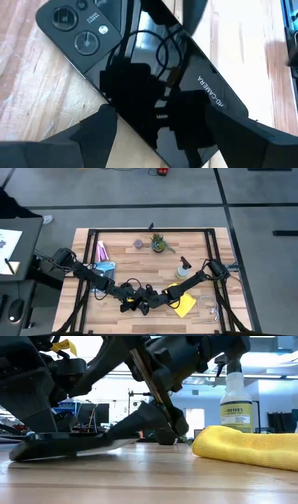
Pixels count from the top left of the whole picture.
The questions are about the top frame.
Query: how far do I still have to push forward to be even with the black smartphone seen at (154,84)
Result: 8 millimeters
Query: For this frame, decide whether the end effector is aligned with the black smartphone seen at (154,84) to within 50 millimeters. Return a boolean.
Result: true
